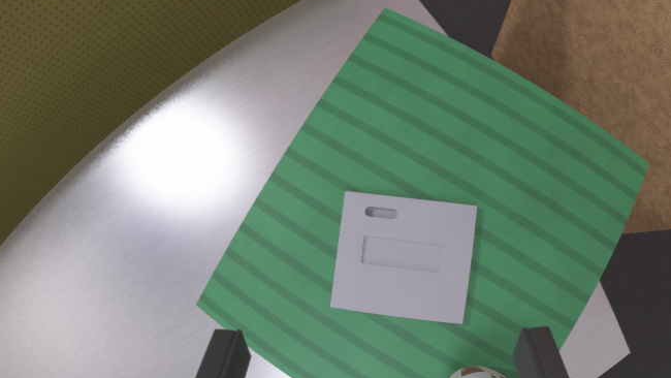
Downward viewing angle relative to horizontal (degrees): 76 deg
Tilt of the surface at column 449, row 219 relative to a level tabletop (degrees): 0 deg
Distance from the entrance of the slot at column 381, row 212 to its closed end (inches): 0.3 in
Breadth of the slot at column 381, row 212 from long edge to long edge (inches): 0.4 in
